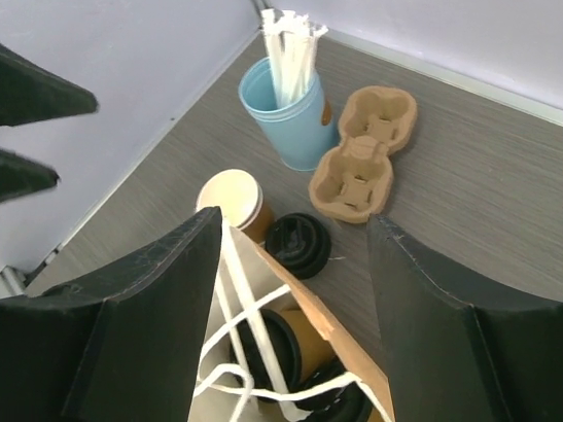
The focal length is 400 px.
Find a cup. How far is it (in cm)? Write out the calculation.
Pixel: (300, 129)
Edges: (264, 131), (322, 89)
Size in pixels = sqrt((322 - 264)^2 + (131 - 89)^2) = 72 px
Real size ≈ 10.4 cm
Depth = focal length * real size / size in pixels = 400 * 10.4 / 72 = 57.8 cm
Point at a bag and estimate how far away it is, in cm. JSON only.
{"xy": [255, 278], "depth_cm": 32.1}
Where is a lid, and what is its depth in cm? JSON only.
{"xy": [233, 189], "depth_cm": 53.7}
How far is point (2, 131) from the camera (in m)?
0.630
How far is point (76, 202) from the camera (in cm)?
78.6
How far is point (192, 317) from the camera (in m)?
0.112
